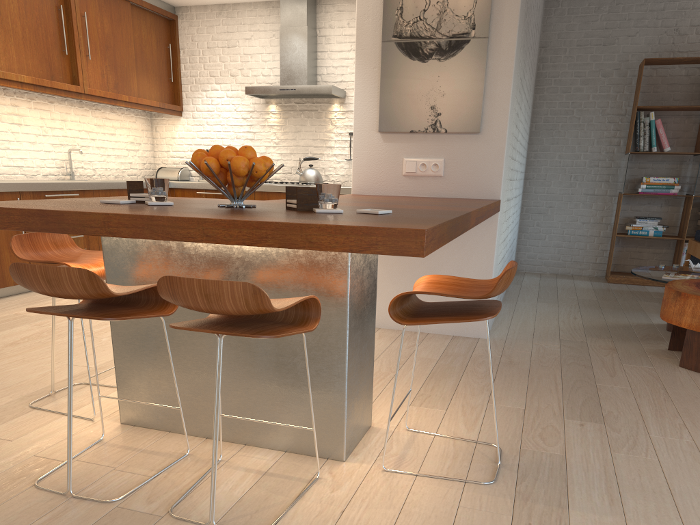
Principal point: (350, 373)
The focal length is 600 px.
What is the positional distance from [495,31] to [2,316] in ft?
12.6

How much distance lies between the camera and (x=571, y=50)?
6.27 meters

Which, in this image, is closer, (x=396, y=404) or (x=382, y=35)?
(x=396, y=404)

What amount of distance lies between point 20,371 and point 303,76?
15.1 ft

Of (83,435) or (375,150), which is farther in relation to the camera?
(375,150)

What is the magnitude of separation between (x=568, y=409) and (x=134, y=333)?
201 centimetres

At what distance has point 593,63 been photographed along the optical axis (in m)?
6.24

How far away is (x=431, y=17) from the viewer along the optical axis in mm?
3590

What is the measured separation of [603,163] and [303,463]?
5.78 metres

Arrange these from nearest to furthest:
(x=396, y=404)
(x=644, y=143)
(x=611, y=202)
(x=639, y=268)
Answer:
(x=396, y=404) → (x=639, y=268) → (x=644, y=143) → (x=611, y=202)

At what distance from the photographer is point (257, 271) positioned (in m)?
2.16

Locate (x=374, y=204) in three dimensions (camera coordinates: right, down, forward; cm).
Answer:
(11, -80, 279)

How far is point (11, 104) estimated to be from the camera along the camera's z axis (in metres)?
5.43

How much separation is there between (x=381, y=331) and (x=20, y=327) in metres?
2.47

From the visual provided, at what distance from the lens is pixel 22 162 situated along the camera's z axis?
562 centimetres

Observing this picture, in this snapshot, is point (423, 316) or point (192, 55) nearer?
point (423, 316)

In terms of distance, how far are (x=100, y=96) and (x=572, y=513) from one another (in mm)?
5952

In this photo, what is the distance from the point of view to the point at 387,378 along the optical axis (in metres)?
3.24

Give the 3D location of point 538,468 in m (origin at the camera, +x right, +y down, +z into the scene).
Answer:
(0.72, 0.36, 2.28)

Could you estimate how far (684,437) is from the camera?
259 cm

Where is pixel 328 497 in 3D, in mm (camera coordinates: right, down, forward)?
(-74, 423, 2035)

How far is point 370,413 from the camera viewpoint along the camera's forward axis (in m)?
2.57

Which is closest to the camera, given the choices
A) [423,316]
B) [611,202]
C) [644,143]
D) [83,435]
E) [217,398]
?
[217,398]
